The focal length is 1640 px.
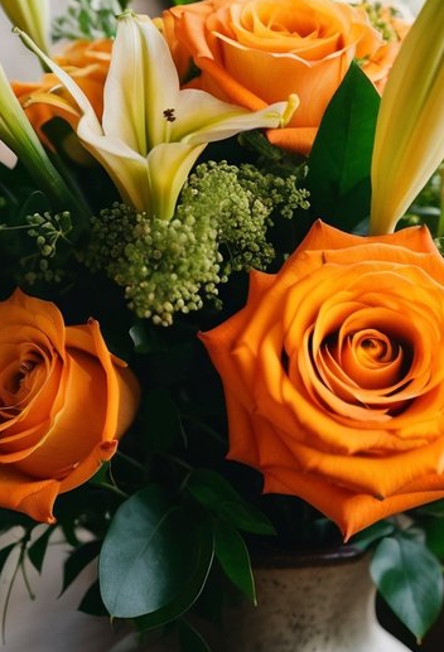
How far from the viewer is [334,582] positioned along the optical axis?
90 centimetres

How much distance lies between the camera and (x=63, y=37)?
1.06 meters

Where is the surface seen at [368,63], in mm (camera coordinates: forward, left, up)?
(873, -78, 140)

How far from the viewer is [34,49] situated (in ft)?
2.65

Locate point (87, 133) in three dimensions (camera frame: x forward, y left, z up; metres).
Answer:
(0.79, 0.06, 0.09)

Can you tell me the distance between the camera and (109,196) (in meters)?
0.89

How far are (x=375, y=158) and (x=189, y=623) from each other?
27 cm

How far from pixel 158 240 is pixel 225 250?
0.06 m

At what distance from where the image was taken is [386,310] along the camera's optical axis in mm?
764

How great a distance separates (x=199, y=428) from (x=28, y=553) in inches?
5.1

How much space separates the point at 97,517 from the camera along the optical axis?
91cm

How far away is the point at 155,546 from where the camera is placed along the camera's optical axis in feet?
2.66

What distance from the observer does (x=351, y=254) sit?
0.78 meters

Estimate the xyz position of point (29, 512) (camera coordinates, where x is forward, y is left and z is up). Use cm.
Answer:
(77, 9, -9)

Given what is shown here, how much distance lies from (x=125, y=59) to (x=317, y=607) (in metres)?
0.31

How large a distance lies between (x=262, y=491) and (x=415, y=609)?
129 mm

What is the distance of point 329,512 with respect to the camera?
760 mm

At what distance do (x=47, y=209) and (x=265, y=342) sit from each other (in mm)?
158
